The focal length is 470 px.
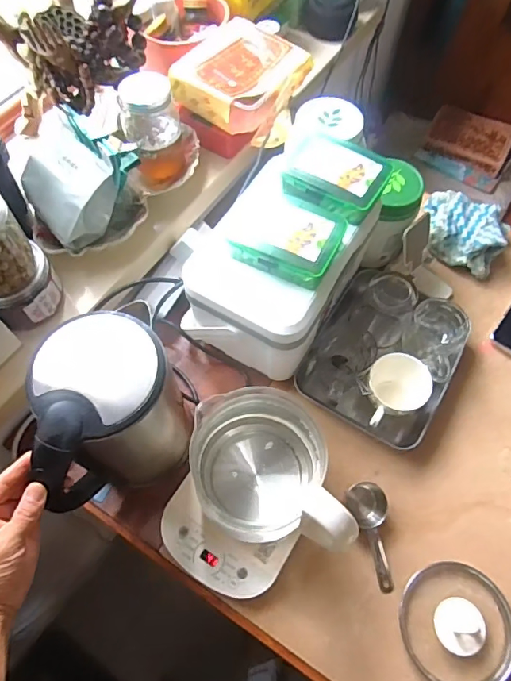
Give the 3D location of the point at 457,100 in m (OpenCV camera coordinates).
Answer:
(0.572, -0.679, 1.332)

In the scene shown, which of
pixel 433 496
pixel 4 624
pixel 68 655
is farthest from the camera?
pixel 68 655

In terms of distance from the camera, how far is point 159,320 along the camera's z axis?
709 millimetres

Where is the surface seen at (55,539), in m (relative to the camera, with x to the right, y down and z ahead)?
(-0.485, 0.483, 1.144)

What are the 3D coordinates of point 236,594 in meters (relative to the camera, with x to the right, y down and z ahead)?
(-0.022, 0.305, 0.566)

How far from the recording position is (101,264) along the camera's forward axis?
68.4 cm

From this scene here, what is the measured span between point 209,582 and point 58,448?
0.876 ft

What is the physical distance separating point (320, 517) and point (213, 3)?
0.846 metres

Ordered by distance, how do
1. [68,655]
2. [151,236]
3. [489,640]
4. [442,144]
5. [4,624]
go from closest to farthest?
1. [4,624]
2. [489,640]
3. [151,236]
4. [68,655]
5. [442,144]

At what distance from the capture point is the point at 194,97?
0.709 m

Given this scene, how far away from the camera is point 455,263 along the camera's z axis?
0.809 m

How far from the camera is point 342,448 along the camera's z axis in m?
0.674

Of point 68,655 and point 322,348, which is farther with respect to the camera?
point 68,655

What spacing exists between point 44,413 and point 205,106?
514 millimetres

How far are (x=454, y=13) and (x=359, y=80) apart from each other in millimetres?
386

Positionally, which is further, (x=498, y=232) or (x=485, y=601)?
(x=498, y=232)

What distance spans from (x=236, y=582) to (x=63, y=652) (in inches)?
30.94

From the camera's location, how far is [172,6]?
801 millimetres

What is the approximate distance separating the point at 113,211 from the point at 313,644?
623mm

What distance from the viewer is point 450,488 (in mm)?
656

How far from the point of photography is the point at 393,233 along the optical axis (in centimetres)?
75.1

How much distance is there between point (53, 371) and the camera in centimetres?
48.6

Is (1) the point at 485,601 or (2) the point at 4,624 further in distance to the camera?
(1) the point at 485,601
